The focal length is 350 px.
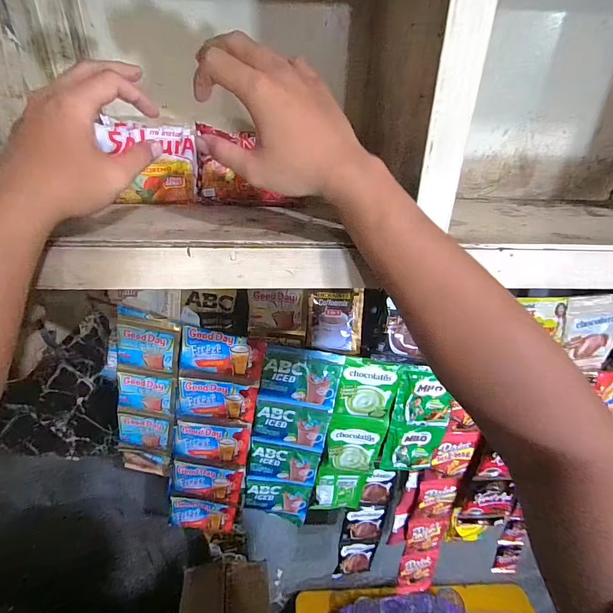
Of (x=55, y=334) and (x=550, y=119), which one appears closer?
(x=55, y=334)

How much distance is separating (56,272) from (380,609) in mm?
1184

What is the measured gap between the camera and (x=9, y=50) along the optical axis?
0.342 meters

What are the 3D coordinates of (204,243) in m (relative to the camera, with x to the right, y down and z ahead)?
(-0.086, -0.053, 0.294)

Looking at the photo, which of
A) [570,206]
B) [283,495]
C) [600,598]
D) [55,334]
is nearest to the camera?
[600,598]

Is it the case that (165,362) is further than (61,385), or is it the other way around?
(61,385)

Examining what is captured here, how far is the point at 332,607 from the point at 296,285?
1166 mm

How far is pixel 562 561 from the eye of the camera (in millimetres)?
213

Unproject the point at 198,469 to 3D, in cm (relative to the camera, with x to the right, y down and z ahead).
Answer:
(-18.0, 27.3, 58.1)

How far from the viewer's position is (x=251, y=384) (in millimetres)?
518

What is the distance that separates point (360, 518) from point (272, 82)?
0.762 meters

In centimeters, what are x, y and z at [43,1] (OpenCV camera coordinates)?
(-28.8, -33.4, 38.0)

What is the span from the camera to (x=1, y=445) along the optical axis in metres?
0.742

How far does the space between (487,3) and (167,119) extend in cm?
38.4

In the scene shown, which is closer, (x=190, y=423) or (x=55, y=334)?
(x=55, y=334)

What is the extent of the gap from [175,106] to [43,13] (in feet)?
0.498

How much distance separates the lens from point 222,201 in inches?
16.70

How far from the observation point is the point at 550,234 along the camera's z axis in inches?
13.49

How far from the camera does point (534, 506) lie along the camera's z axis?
23.1 centimetres

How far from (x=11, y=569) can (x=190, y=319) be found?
834 mm

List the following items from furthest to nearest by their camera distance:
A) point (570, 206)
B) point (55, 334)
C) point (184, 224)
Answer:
point (570, 206) > point (55, 334) > point (184, 224)

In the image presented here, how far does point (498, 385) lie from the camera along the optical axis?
0.764 ft

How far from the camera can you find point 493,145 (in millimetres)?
503
